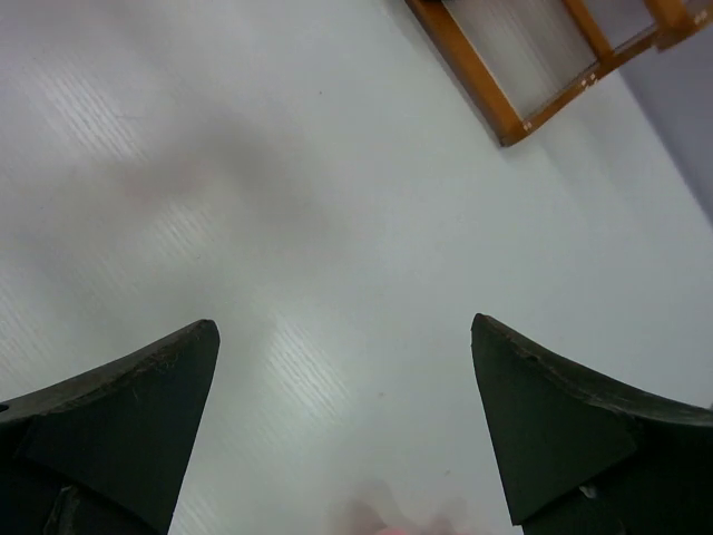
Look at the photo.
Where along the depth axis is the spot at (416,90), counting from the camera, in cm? Roughly 40.6 cm
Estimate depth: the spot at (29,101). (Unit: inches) Roughly 11.6 in
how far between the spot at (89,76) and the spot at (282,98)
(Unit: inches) Roughly 5.5 in
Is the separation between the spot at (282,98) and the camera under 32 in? Yes
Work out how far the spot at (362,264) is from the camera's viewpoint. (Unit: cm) Roughly 36.6 cm
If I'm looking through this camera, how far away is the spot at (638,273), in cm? Roughly 48.0 cm
